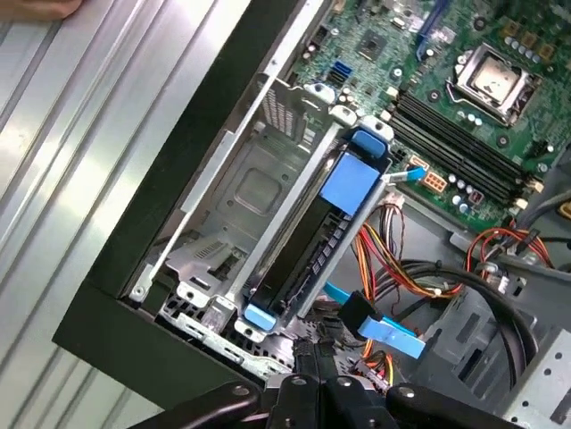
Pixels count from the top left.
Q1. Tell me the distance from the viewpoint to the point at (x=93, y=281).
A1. 167 mm

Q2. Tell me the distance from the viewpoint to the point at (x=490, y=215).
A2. 322 mm

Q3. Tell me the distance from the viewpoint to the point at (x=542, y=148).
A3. 309 mm

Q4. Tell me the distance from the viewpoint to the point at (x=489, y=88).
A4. 310 mm

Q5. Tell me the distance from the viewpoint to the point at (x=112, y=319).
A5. 169 mm

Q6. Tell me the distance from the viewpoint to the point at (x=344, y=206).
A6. 181 mm

